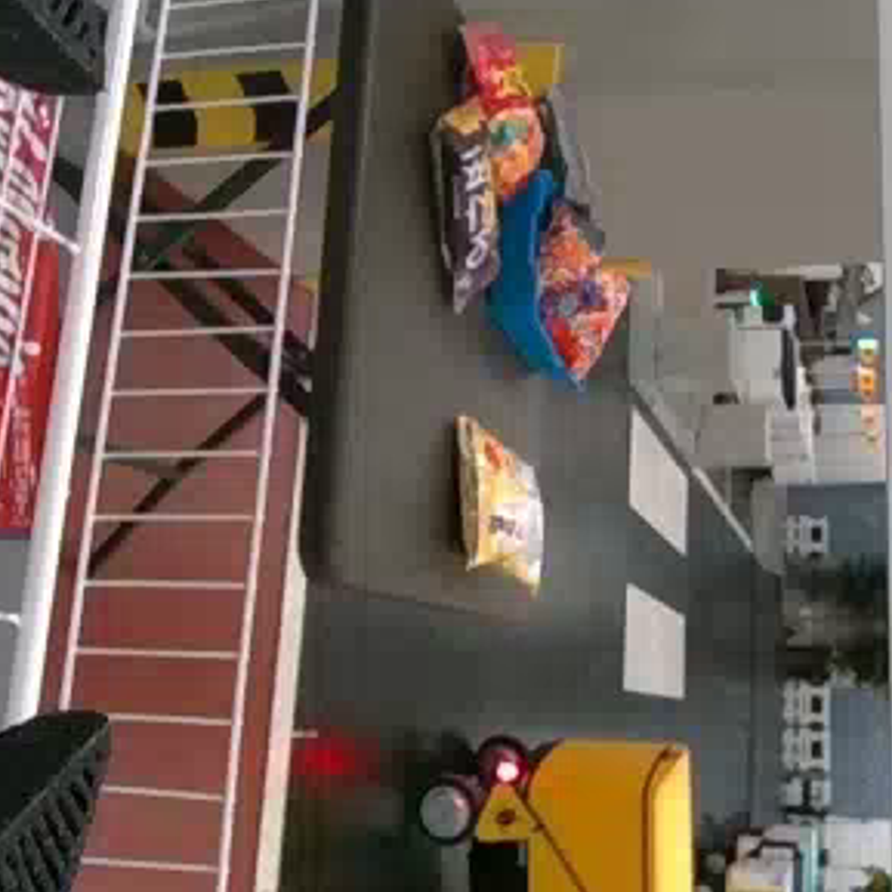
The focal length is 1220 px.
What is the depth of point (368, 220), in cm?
129.0
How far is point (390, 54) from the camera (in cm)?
136.2
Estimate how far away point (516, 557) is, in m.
1.575
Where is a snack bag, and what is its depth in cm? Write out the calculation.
Pixel: (464, 180)
Edges: (459, 110), (474, 297)
Size in the image = √((474 - 459)² + (297 - 110)²) = 188 px
Real size ≈ 23.5 cm
Depth = focal length × real size / size in the image = 1220 × 23.5 / 188 = 152.5 cm
